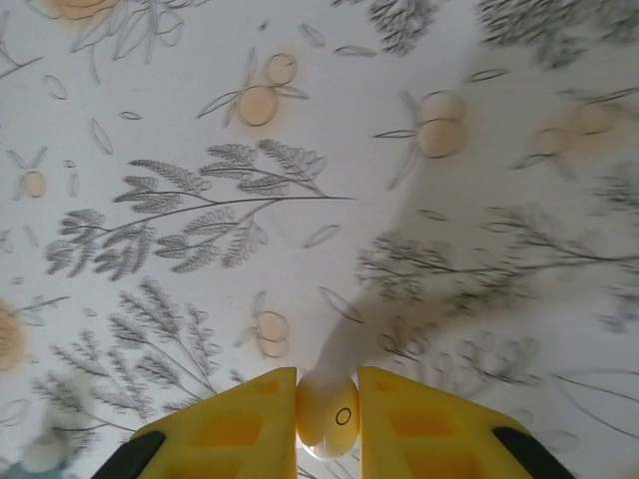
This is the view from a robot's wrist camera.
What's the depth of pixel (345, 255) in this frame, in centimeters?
It's about 10.0 centimeters away.
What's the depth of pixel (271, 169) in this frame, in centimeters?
It's about 10.4 centimeters away.
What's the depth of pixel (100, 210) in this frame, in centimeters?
It's about 12.6 centimeters away.
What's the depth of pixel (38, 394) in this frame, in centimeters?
It's about 14.6 centimeters away.
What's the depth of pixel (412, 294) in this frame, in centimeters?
It's about 9.5 centimeters away.
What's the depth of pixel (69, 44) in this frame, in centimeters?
It's about 12.2 centimeters away.
